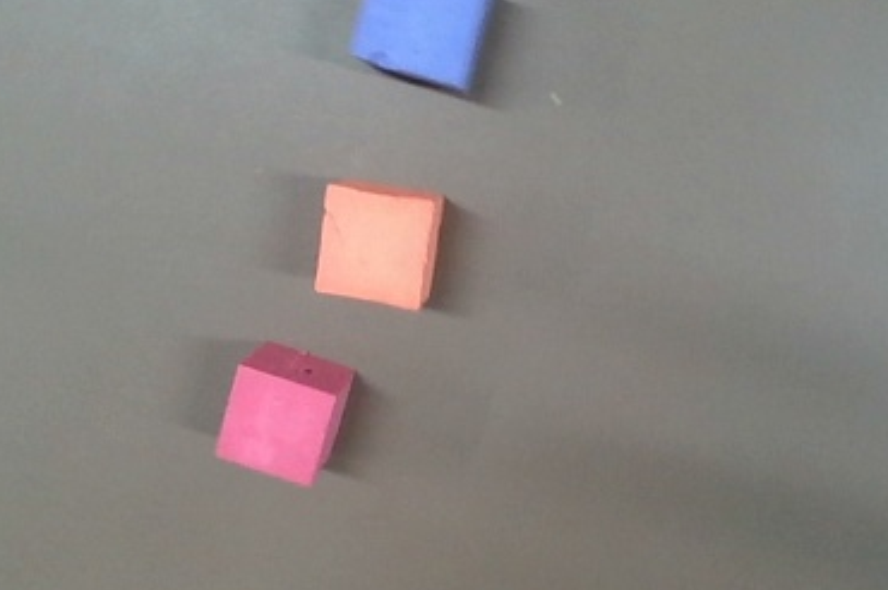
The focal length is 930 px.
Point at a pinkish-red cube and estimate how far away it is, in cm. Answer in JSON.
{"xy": [284, 413], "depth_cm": 53.7}
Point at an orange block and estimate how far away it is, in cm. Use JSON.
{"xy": [380, 245], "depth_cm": 51.3}
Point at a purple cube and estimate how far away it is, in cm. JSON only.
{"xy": [418, 20], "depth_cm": 48.7}
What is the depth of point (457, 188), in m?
0.56
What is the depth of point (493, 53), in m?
0.54
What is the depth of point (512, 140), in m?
0.55
